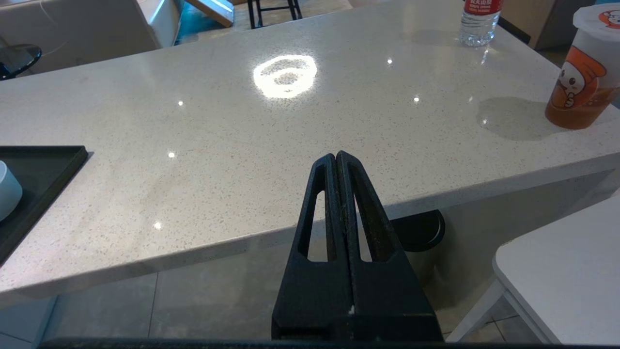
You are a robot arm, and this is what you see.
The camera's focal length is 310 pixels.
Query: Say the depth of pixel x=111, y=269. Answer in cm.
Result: Its depth is about 35.4cm.
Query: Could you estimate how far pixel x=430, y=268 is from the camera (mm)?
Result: I'd estimate 982mm.
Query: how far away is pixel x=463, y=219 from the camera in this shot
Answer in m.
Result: Somewhere near 0.804m.
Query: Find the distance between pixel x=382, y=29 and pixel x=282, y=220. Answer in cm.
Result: Roughly 49.4cm in a straight line.
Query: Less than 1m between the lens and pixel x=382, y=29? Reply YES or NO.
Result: YES
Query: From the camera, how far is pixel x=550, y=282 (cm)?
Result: The depth is 36.8cm.
